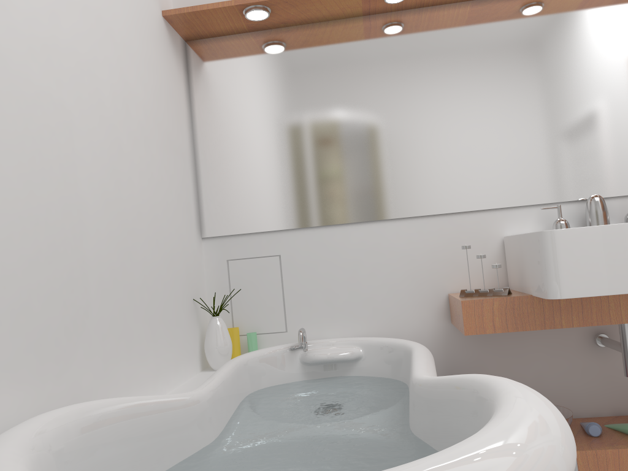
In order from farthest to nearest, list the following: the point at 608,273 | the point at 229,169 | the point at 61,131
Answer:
the point at 229,169 > the point at 608,273 > the point at 61,131

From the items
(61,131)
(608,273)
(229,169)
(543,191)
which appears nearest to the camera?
(61,131)

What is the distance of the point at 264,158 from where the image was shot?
237 cm

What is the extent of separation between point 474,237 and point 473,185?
0.22 meters

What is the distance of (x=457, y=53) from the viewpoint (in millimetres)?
2292

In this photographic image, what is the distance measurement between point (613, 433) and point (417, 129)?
1.38 m

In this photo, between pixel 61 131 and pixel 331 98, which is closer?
pixel 61 131

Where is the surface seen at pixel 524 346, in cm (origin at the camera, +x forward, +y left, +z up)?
(223, -86, -45)

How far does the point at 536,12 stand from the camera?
7.41ft

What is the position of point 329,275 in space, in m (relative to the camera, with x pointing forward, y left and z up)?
(2.33, -0.06, -0.17)

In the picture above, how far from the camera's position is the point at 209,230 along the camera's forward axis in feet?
7.85

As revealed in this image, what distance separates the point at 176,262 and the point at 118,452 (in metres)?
0.97

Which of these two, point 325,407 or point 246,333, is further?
point 246,333

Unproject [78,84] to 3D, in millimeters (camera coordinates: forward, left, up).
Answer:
(1480, 642, 410)

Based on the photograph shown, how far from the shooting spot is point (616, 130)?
220 cm

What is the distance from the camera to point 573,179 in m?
2.22

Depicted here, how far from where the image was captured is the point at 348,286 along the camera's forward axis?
2.32 metres

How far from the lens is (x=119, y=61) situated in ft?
5.73

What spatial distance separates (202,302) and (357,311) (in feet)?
2.17

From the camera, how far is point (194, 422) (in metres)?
1.41

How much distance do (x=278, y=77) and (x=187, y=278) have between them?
0.95m

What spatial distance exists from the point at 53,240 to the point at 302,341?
3.53 ft

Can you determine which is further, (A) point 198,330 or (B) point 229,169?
(B) point 229,169
